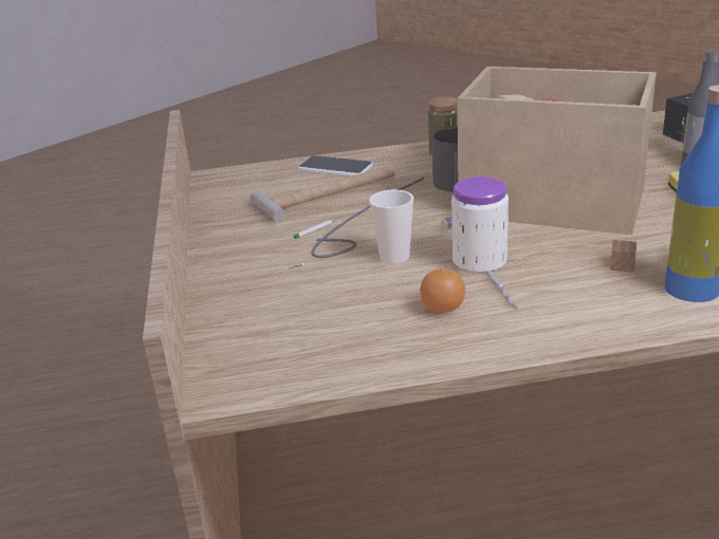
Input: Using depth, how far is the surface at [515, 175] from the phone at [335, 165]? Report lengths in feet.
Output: 1.5
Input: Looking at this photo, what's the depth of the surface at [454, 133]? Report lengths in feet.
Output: 5.2
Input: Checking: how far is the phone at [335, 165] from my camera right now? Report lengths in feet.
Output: 5.5
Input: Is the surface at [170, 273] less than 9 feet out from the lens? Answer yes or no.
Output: yes
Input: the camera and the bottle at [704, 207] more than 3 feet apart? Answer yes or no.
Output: yes
